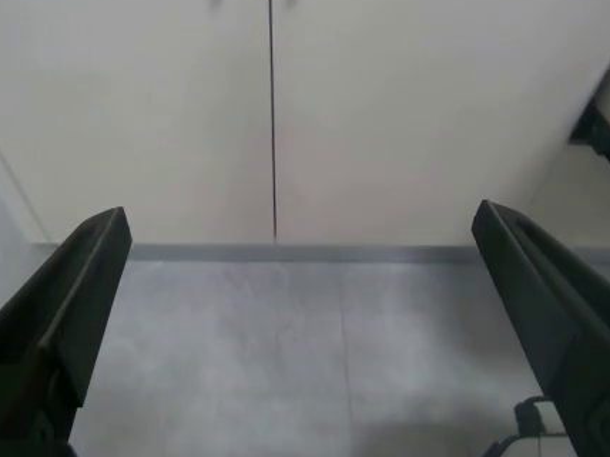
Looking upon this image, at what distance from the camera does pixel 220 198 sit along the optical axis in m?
0.776

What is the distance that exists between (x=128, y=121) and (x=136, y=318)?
41.4cm

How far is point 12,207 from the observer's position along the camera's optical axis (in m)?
0.766

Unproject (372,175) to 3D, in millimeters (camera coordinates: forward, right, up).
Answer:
(749, 107, 84)

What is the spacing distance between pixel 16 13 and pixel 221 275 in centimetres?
58.5

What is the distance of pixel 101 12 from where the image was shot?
53.4cm

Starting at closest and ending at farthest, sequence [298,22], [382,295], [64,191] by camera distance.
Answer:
1. [298,22]
2. [64,191]
3. [382,295]

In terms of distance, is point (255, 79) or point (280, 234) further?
point (280, 234)

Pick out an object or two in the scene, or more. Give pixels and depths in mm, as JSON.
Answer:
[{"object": "grey tiled floor", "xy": [241, 350], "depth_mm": 854}, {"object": "closed cupboard doors", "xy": [271, 107], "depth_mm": 645}]

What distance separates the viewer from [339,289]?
0.949 metres

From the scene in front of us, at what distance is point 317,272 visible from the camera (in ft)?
3.196

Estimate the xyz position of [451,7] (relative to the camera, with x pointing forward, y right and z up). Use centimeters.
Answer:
(55.3, 16.9, 25.7)

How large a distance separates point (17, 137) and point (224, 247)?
43.2cm

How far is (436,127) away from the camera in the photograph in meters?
0.681

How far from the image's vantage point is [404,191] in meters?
0.778

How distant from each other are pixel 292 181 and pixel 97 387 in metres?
0.502

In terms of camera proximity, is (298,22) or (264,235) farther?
(264,235)

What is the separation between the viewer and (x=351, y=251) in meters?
0.976
